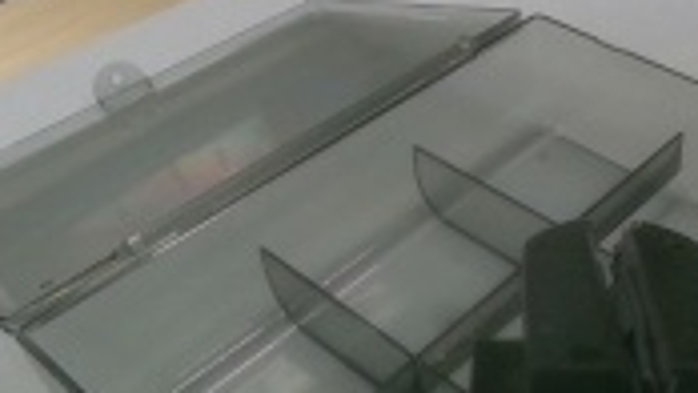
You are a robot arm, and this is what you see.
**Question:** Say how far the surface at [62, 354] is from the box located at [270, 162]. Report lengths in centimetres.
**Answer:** 8.0 centimetres

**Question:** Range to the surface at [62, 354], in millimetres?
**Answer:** 258 millimetres

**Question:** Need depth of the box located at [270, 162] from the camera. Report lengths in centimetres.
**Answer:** 24.2 centimetres

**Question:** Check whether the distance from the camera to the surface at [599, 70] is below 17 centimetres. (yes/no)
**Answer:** no

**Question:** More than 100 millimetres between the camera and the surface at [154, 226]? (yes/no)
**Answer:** yes

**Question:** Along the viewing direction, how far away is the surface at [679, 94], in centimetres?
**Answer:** 25.4 centimetres

